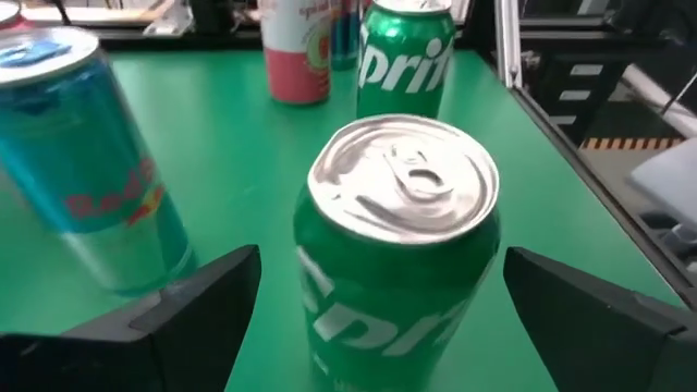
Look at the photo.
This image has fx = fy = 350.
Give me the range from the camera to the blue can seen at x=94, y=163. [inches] 5.5
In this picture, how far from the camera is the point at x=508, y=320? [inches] 7.9
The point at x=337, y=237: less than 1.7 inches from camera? no
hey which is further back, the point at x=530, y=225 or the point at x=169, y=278 point at x=530, y=225
